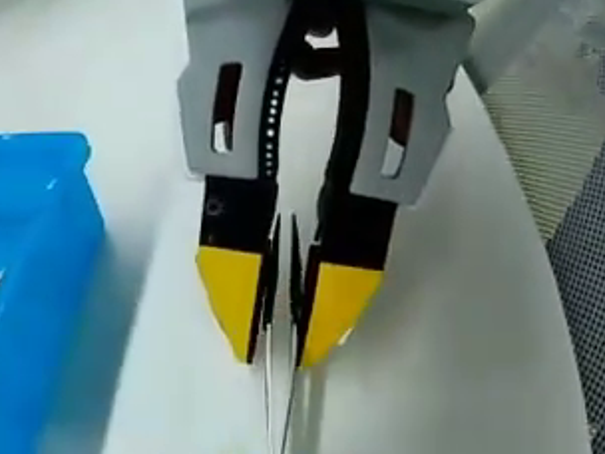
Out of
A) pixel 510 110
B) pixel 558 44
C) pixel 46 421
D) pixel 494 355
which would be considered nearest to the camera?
pixel 46 421

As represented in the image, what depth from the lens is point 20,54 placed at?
1.011ft

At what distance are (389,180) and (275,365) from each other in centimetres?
8.1

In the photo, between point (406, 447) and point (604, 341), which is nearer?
point (406, 447)

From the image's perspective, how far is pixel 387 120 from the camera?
120 mm

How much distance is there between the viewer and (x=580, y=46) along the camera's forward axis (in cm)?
24.6

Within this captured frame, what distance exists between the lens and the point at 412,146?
122mm

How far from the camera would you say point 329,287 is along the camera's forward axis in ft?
0.429

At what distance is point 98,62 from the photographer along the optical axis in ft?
0.947

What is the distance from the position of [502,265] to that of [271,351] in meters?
0.120

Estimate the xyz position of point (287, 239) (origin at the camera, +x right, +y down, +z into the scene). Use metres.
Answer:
(-0.007, 0.006, 0.191)

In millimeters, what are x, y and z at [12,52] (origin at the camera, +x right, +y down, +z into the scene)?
(-274, -180, 313)

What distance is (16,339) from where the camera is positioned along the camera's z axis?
4.36 inches

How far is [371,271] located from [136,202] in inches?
5.04

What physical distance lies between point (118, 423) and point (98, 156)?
5.97 inches

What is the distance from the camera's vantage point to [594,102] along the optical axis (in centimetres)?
24.0

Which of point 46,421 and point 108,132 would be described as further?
point 108,132

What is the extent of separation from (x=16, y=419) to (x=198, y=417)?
2.62 inches

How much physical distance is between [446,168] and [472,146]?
0.111 feet

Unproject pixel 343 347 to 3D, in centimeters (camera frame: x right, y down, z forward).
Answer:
(1.6, 4.7, 16.0)

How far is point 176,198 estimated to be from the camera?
203 mm

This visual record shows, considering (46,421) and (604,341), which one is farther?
(604,341)

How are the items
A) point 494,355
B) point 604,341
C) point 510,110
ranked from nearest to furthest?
point 494,355, point 604,341, point 510,110
